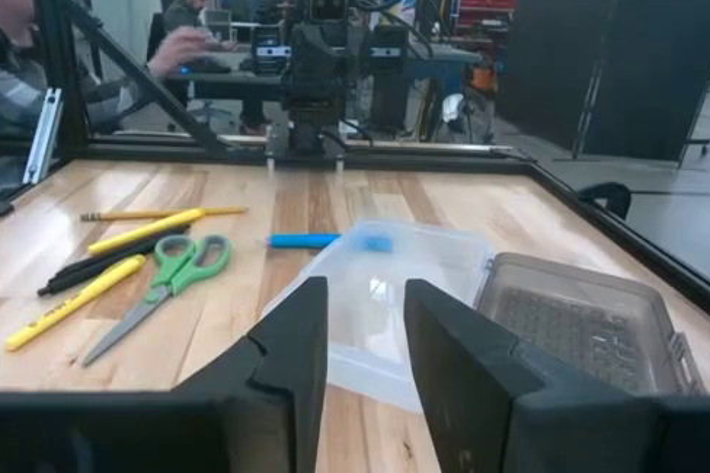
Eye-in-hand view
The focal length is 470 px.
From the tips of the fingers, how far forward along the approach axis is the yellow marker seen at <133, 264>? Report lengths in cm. 28.6
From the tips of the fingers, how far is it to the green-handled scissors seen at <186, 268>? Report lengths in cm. 35.1
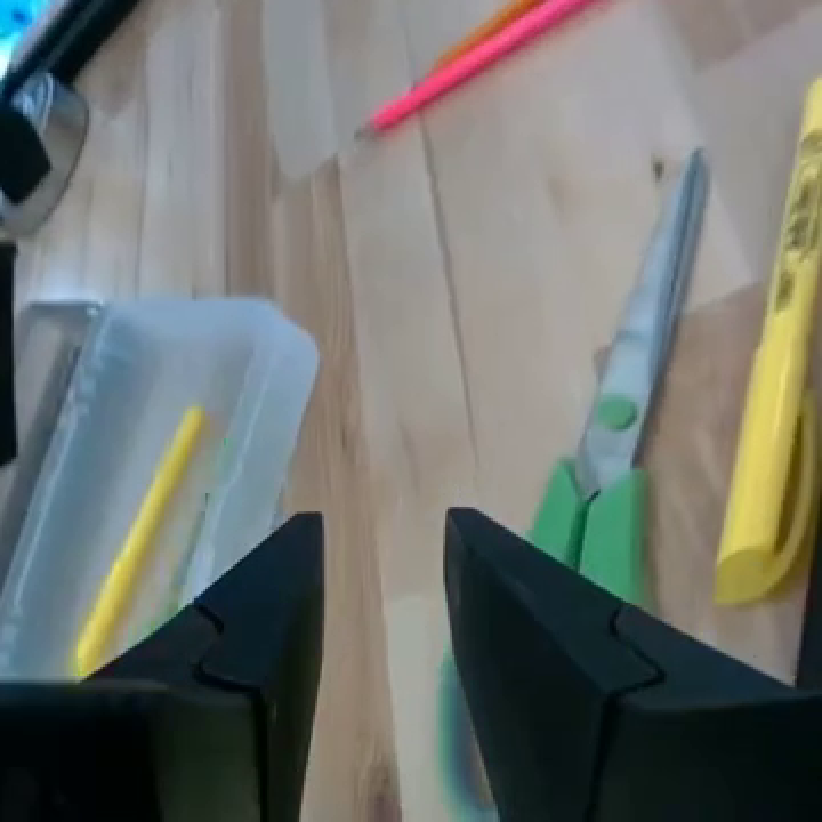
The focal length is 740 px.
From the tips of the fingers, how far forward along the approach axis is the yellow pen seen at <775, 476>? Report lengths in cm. 5.8
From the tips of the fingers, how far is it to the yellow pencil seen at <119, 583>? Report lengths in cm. 24.9
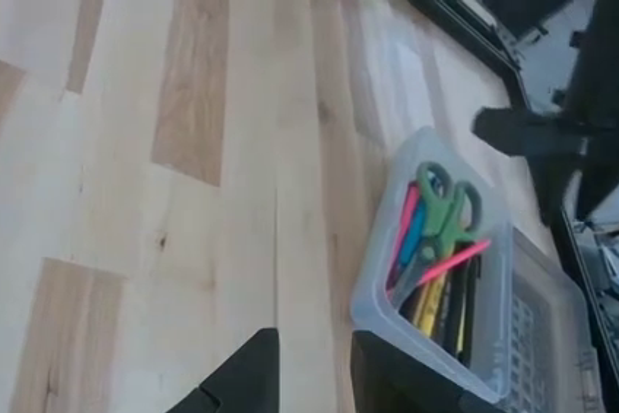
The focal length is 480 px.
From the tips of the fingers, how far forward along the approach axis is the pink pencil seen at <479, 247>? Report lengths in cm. 31.7
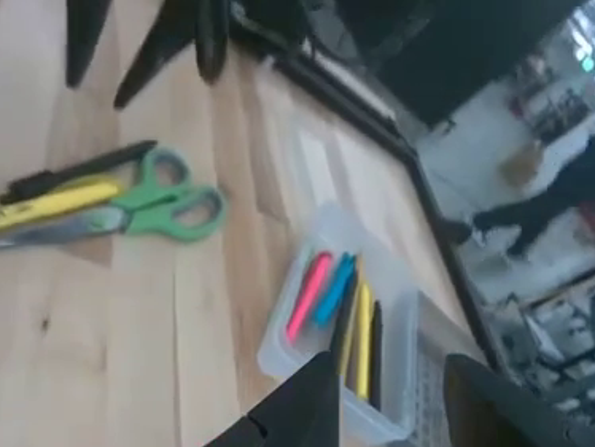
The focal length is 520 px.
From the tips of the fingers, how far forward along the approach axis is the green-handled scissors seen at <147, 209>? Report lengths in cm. 25.2
